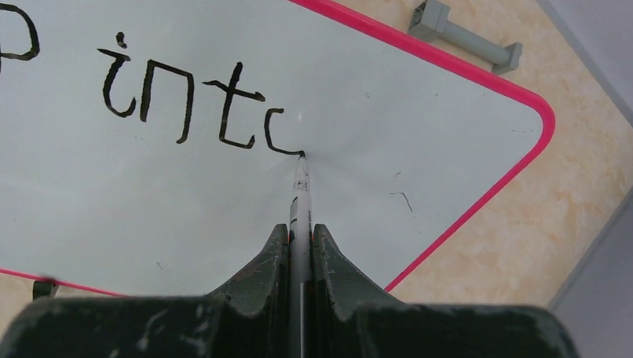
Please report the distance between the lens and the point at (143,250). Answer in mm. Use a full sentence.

Seen from the camera, the point at (143,250) lies at a depth of 259 millimeters.

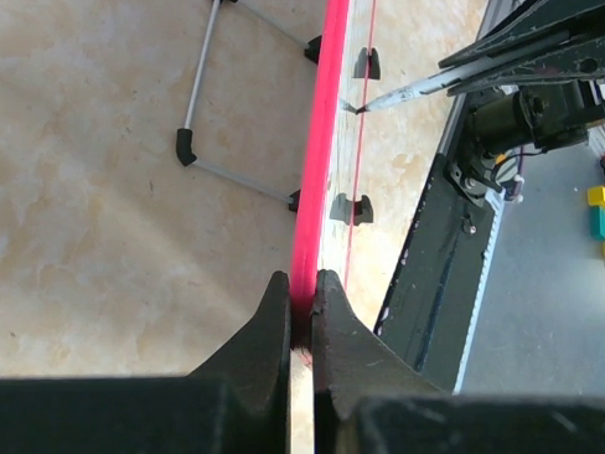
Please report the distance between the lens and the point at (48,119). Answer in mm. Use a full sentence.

Seen from the camera, the point at (48,119) lies at a depth of 318 millimeters.

